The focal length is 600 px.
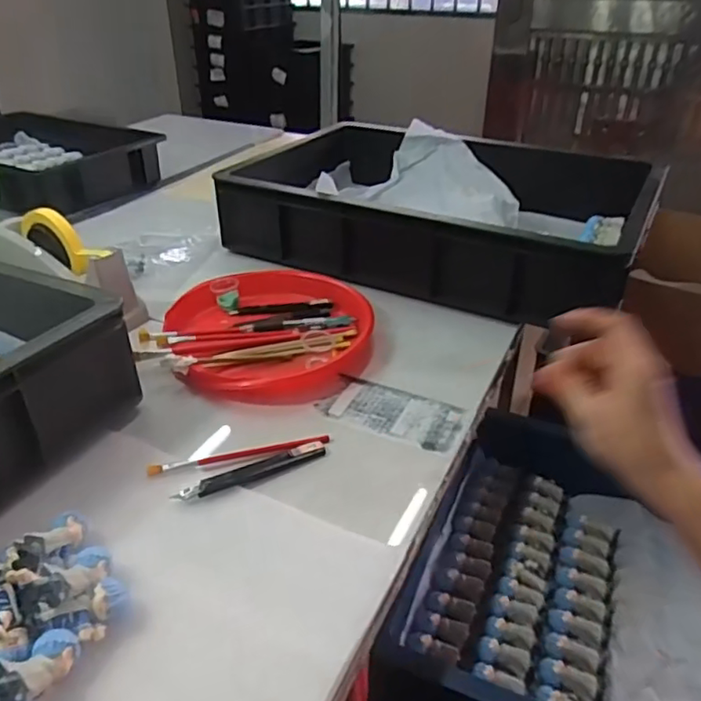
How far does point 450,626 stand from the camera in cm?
65.0

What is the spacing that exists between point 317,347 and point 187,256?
357mm

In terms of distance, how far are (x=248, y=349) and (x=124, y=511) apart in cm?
25.2

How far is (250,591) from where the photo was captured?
1.427 ft

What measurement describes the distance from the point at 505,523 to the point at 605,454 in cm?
41.0

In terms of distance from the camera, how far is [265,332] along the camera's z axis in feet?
2.37

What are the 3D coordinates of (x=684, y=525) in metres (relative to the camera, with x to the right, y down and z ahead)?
(0.206, 0.108, 0.371)

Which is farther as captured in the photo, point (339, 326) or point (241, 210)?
point (241, 210)

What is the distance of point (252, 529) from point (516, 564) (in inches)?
15.20

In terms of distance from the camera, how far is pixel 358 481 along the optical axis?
536 mm

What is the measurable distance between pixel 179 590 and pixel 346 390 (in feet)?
0.92

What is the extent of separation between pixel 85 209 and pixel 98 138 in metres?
0.48

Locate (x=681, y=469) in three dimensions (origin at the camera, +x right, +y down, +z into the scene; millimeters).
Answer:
(203, 73, 369)

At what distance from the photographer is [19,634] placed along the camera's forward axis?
0.38 meters

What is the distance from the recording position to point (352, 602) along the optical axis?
1.374ft

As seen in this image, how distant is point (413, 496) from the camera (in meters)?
0.51

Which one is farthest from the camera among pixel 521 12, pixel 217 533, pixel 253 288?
pixel 521 12

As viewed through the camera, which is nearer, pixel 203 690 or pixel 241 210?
pixel 203 690

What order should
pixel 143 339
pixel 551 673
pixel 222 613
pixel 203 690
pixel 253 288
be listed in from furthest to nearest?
1. pixel 253 288
2. pixel 143 339
3. pixel 551 673
4. pixel 222 613
5. pixel 203 690

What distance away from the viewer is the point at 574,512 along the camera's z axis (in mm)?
803

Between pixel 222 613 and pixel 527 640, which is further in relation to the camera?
pixel 527 640

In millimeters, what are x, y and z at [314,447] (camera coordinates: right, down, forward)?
(-34, 90, 560)

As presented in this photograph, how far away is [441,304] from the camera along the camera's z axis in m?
0.81
